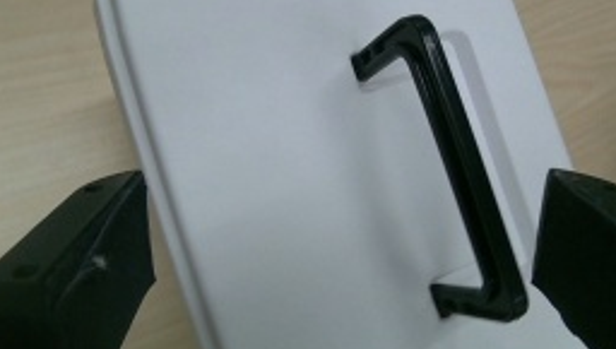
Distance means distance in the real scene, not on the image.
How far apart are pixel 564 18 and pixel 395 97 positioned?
1.046ft

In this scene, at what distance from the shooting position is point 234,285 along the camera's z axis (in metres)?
0.182

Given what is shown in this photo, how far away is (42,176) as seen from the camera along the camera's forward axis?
29.3 cm

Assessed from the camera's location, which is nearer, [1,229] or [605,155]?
[1,229]

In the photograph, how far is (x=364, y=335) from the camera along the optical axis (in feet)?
0.640

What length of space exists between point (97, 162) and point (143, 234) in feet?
0.758

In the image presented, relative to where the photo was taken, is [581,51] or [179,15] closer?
[179,15]

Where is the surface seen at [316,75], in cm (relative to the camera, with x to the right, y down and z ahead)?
(0.3, -3.8, 20.0)

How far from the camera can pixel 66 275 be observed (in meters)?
0.068

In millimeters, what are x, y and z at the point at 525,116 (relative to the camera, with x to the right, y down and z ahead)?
(97, -26, 236)

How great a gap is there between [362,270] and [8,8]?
0.836 ft

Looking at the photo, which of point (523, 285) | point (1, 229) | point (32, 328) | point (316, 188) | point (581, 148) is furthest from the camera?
point (581, 148)

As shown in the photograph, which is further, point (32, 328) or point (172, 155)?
point (172, 155)

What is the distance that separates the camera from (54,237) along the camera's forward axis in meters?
0.073

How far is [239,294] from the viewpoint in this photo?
18.2cm

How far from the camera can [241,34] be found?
192 mm

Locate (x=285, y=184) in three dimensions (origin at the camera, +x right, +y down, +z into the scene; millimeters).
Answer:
(-9, 3, 191)

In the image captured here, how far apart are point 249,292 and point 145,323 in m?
0.145

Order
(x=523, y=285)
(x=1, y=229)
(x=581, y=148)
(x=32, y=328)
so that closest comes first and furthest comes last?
(x=32, y=328)
(x=523, y=285)
(x=1, y=229)
(x=581, y=148)

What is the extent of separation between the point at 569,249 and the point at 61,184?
27.8 cm

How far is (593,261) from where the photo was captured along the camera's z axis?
8.4 centimetres

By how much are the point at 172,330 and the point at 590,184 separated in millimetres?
266

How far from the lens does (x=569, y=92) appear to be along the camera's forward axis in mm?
441
